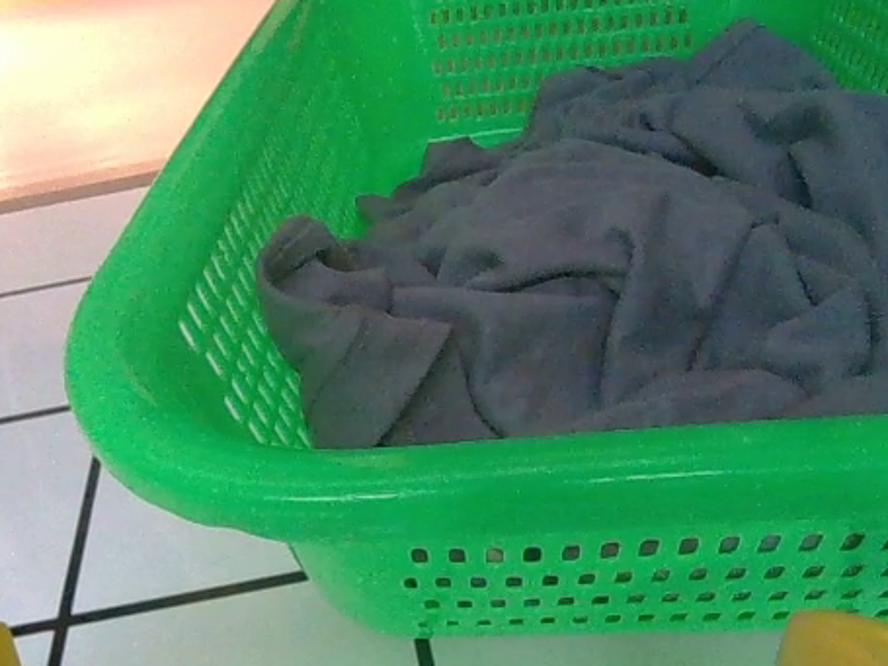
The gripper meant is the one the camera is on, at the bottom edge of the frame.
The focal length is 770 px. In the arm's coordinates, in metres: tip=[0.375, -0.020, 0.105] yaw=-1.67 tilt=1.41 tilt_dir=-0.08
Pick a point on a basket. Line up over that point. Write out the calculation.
Basket: at (342, 483)
Going straight down, the gripper lands: below the picture
Gap right in the picture ~ -0.008 m
Gap up in the picture ~ 0.028 m
Picture right, in the arm's axes = (cos(yaw), sin(yaw)) = (cos(-1.67), sin(-1.67)) = (-0.099, -0.995)
Picture up, in the arm's axes = (-sin(yaw), cos(yaw)) = (0.995, -0.099)
Move = gap right * picture right + gap up * picture up = -0.008 * (-0.099, -0.995) + 0.028 * (0.995, -0.099) = (0.029, 0.005) m
New position = tip + move = (0.375, -0.020) + (0.029, 0.005) = (0.404, -0.015) m
Distance to move = sqrt(0.029**2 + 0.005**2) = 0.029 m
Lined up to begin with (within 0.02 m)? 0.029 >= 0.02, so no
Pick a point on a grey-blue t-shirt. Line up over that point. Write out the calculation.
Grey-blue t-shirt: at (674, 278)
Going straight down, the gripper lands: below the picture
Gap right in the picture ~ 0.078 m
Gap up in the picture ~ 0.138 m
Picture right, in the arm's axes = (cos(yaw), sin(yaw)) = (cos(-1.67), sin(-1.67)) = (-0.099, -0.995)
Picture up, in the arm's axes = (-sin(yaw), cos(yaw)) = (0.995, -0.099)
Move = gap right * picture right + gap up * picture up = 0.078 * (-0.099, -0.995) + 0.138 * (0.995, -0.099) = (0.130, -0.091) m
New position = tip + move = (0.375, -0.020) + (0.130, -0.091) = (0.505, -0.111) m
Distance to move = sqrt(0.130**2 + (-0.091)**2) = 0.159 m
Lined up to begin with (within 0.02 m)? 0.159 >= 0.02, so no
